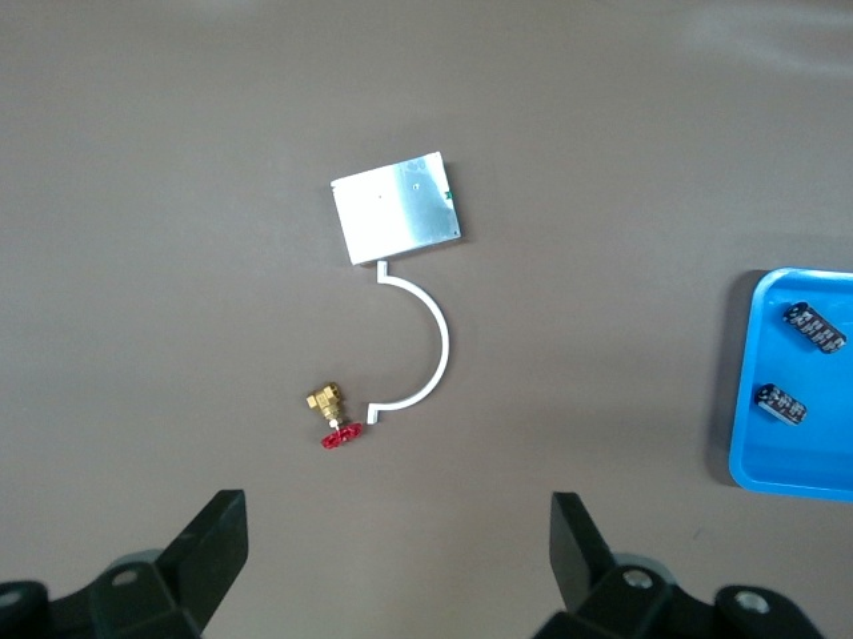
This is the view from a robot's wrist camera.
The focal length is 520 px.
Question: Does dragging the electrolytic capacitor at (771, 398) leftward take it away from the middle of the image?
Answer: No

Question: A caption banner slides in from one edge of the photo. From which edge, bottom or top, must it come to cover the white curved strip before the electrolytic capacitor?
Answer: Top

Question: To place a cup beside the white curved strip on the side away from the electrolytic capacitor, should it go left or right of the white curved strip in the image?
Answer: Left

